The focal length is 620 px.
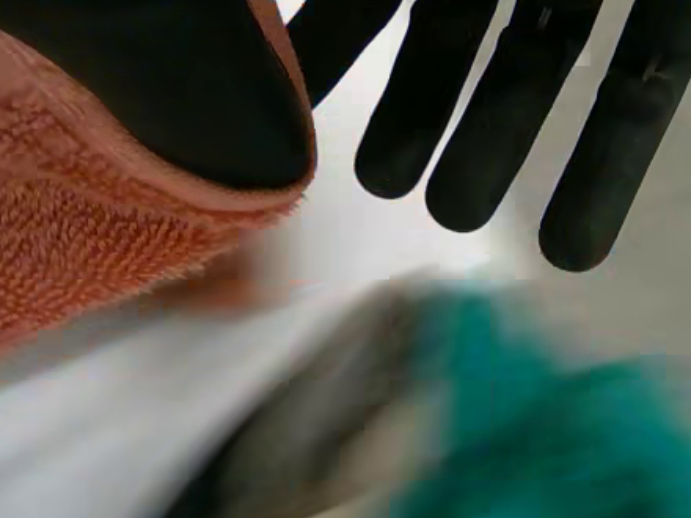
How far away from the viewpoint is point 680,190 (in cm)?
52.1

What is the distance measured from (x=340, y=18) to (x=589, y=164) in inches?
2.35

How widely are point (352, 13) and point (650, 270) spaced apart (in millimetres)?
516

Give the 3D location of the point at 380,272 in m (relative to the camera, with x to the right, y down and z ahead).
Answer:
(0.022, 0.008, 0.378)

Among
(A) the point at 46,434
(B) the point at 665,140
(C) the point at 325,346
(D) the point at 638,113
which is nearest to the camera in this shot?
(D) the point at 638,113

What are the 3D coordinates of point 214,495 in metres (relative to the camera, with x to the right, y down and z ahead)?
(-0.052, 0.094, 0.251)

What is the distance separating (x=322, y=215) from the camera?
0.347 meters

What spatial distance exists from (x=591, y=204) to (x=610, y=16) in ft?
1.582

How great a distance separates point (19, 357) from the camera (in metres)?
0.217

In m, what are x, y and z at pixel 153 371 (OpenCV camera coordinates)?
(-0.076, 0.045, 0.251)

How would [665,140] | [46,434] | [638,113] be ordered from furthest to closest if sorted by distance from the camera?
[665,140], [46,434], [638,113]

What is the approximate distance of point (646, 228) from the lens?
0.549 metres

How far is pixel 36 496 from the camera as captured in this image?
21.5 cm

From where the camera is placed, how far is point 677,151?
51.3 centimetres

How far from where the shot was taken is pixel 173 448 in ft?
0.828

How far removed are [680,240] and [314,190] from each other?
368mm

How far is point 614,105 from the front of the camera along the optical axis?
0.381 ft

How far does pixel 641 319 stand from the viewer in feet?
1.880

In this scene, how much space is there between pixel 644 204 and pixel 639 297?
90 mm

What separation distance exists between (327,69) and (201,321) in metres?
0.165

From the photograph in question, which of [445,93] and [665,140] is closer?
[445,93]

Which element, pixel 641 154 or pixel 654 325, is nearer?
pixel 641 154

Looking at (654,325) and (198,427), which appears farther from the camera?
(654,325)
